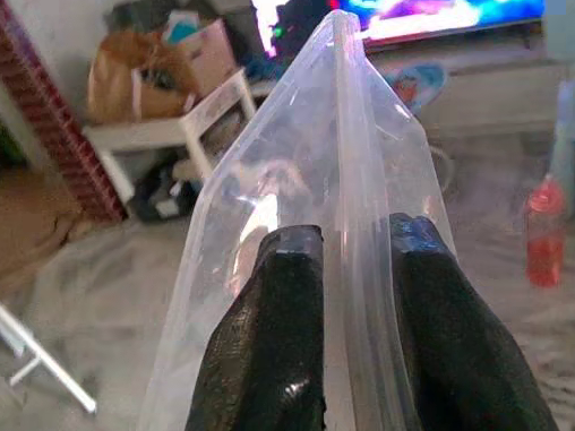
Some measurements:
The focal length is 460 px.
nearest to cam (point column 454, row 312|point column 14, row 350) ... point column 454, row 312
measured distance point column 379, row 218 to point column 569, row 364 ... 0.992m
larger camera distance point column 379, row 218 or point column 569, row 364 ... point column 569, row 364
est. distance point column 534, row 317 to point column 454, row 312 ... 1.054m
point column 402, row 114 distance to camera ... 0.145m
